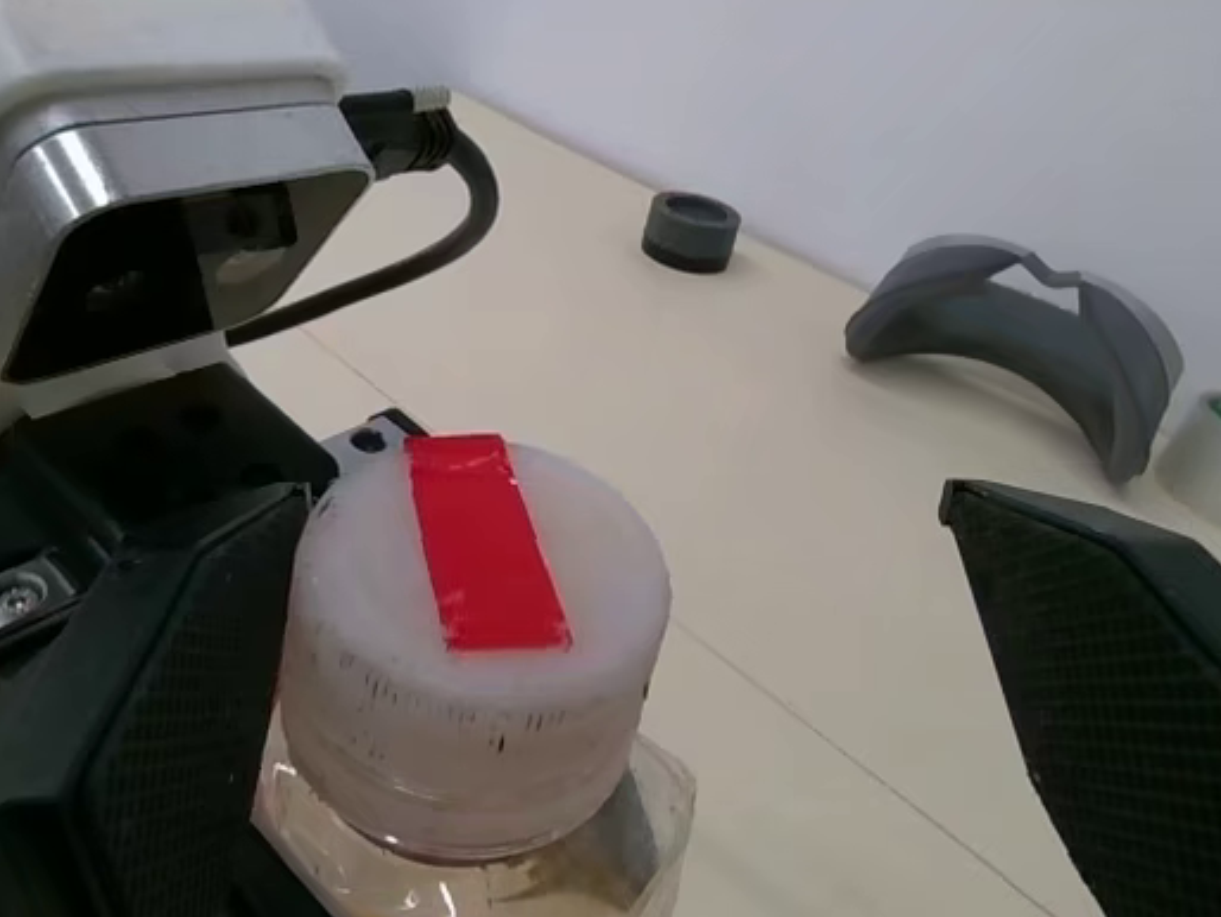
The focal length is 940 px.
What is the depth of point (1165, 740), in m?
0.067
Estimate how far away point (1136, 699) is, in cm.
7.0
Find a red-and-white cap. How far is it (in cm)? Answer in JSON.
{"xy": [478, 604], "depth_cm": 9.6}
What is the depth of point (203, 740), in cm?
7.1
